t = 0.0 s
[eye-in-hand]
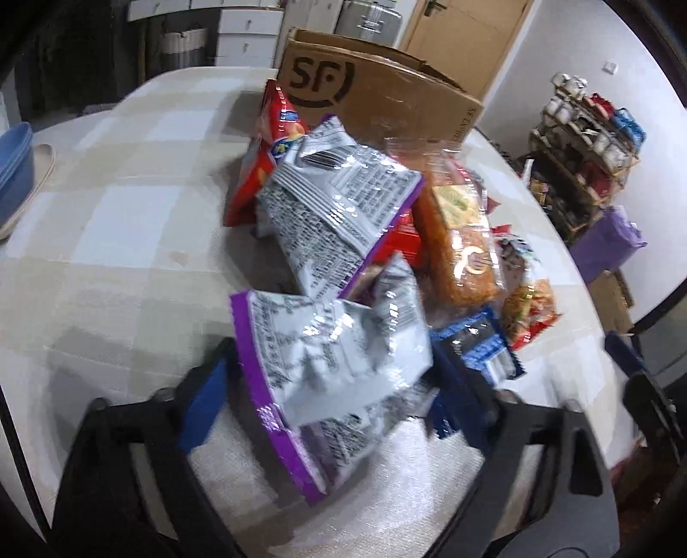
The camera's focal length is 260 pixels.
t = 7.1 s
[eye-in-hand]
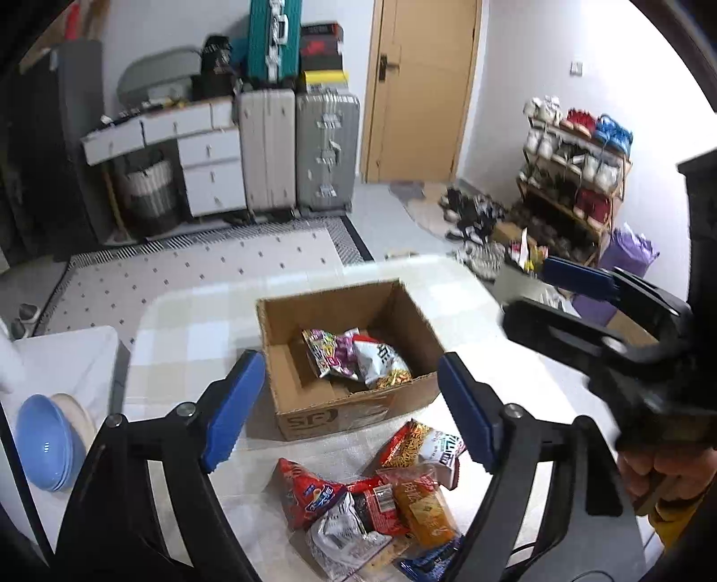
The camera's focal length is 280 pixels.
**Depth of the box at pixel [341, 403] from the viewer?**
279 mm

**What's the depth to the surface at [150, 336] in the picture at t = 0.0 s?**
104 mm

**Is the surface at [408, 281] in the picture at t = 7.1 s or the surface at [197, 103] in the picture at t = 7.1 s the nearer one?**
the surface at [408, 281] in the picture at t = 7.1 s

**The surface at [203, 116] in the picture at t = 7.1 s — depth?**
1415 mm

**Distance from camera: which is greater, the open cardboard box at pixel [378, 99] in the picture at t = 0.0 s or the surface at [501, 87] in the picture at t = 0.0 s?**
the surface at [501, 87] in the picture at t = 0.0 s

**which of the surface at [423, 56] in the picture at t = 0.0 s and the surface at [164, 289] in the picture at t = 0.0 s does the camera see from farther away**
the surface at [423, 56] in the picture at t = 0.0 s

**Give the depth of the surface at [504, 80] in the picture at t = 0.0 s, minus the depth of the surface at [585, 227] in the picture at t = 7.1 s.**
676 mm

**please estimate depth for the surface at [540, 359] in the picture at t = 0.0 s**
159 mm

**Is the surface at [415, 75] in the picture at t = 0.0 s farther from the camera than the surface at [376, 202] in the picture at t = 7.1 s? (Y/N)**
N

